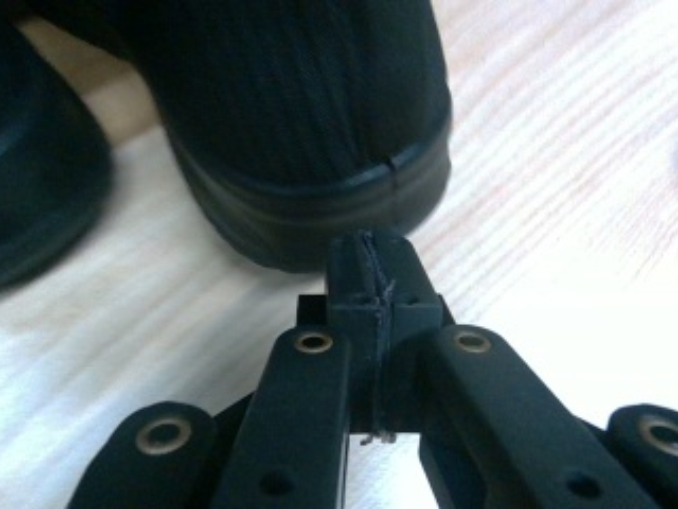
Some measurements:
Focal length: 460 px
Comparing the spot at pixel 34,448 and the spot at pixel 551,54, the smaller distance from the camera belongs to the spot at pixel 34,448.
From the viewpoint of this photo, the spot at pixel 524,170 is 18.7 centimeters away.
Out of the spot at pixel 323,54 and the spot at pixel 613,136, closest to the camera is the spot at pixel 323,54.
Weighing the spot at pixel 454,54 against the spot at pixel 164,365 for camera distance, the nearer is the spot at pixel 164,365.
A string stretched from the spot at pixel 164,365 to the spot at pixel 613,136 would measure 19.9 centimeters.
